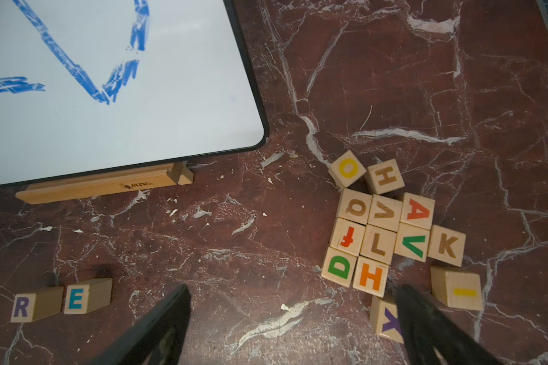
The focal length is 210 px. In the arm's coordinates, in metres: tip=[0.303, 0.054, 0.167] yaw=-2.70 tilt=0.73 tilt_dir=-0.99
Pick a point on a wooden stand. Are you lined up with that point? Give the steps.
Wooden stand: pixel (166, 174)
Spot straight below the gripper: (308, 258)
Gap right in the picture ≈ -0.149 m
Gap up in the picture ≈ 0.080 m
Picture right, in the arm's axes = (cos(yaw), sin(yaw)) = (cos(-2.70), sin(-2.70)) = (-0.904, -0.427)
Picture up, in the arm's axes = (-sin(yaw), cos(yaw)) = (0.427, -0.904)
Move = gap right × picture right + gap up × picture up = -0.149 × (-0.904, -0.427) + 0.080 × (0.427, -0.904) = (0.169, -0.009) m
Target = tip + move = (0.303, 0.054) + (0.169, -0.009) = (0.472, 0.045) m
Distance to move = √(0.169² + (-0.009)²) = 0.169 m
Lined up (within 0.02 m)? 0.169 ≥ 0.02, so no
